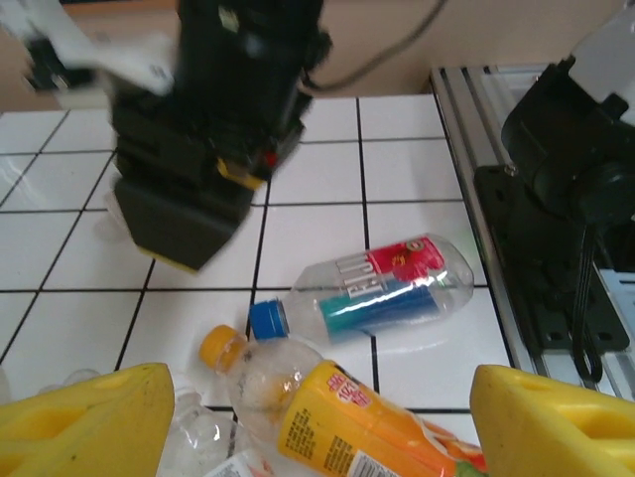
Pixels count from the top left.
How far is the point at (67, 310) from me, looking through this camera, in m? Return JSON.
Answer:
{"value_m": 0.340}
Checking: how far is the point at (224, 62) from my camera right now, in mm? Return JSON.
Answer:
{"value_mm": 155}
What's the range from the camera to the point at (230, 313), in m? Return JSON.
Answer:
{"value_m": 0.328}
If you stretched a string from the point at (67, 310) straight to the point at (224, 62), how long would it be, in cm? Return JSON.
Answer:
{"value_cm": 29.0}
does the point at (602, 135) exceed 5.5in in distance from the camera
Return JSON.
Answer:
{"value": true}
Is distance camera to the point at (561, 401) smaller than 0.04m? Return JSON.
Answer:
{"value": false}
